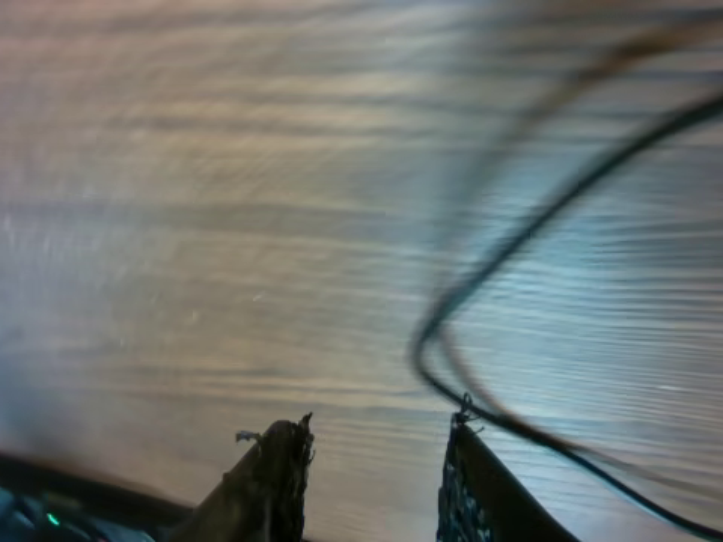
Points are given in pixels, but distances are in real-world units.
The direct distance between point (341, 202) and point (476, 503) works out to 4.3in.
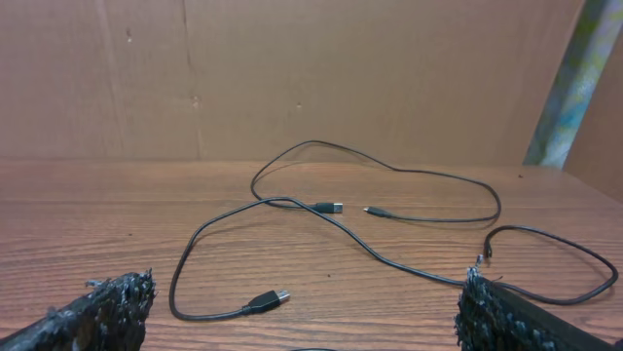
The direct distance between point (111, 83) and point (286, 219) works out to 16.3in.
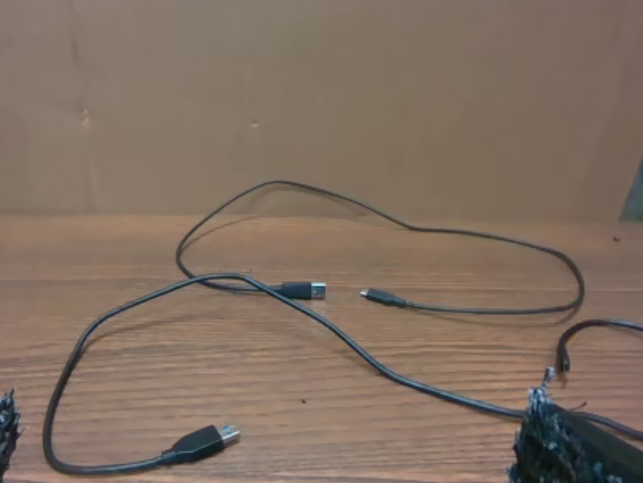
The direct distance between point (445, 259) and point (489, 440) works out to 9.7in.
